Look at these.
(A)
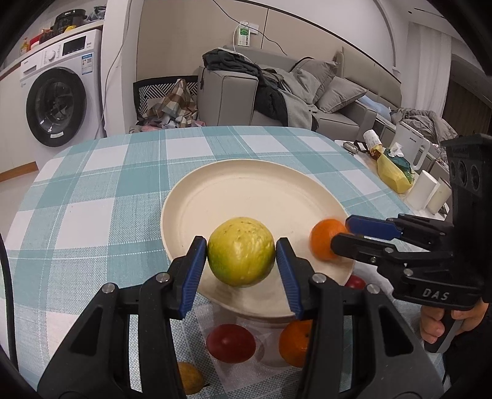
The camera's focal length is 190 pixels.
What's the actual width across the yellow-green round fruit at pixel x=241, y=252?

1.6 inches.

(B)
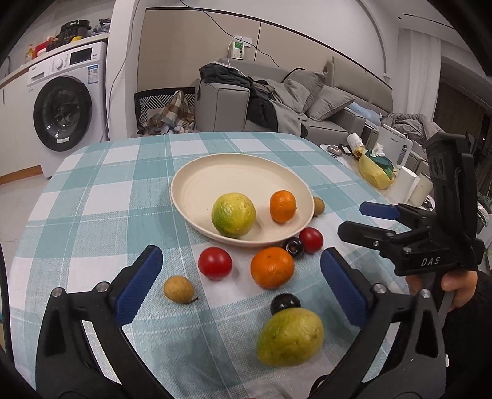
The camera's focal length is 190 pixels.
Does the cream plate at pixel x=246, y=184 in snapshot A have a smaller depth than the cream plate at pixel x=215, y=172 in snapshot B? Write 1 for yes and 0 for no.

1

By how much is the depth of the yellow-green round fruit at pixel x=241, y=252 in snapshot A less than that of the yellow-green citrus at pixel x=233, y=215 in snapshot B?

3.1 inches.

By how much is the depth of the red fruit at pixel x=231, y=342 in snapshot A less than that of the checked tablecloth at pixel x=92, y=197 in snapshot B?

5.5 inches.

